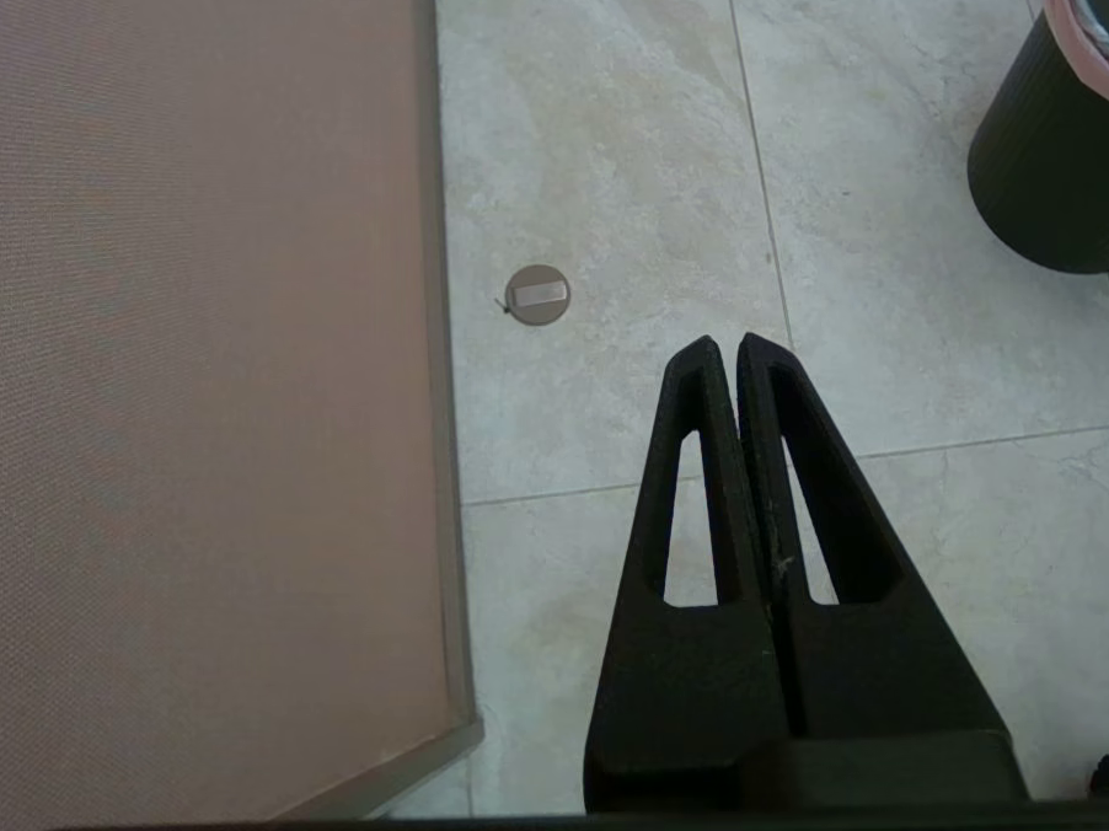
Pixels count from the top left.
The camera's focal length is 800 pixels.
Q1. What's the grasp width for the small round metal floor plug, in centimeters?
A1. About 5.8 cm, judging by the image.

